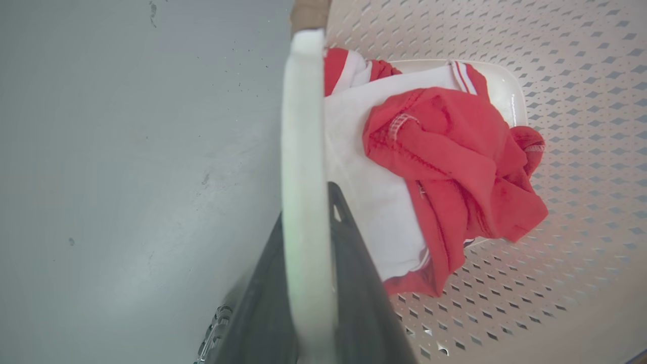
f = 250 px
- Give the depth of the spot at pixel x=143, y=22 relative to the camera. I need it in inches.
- 15.8 inches
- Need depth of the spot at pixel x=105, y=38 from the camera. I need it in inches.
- 15.5 inches
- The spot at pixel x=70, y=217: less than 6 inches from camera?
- No
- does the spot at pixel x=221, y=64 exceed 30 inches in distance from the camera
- No
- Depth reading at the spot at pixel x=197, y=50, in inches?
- 16.6 inches
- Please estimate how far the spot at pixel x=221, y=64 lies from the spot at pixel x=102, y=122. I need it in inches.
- 8.7 inches
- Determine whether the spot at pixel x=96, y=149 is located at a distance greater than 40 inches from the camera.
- No
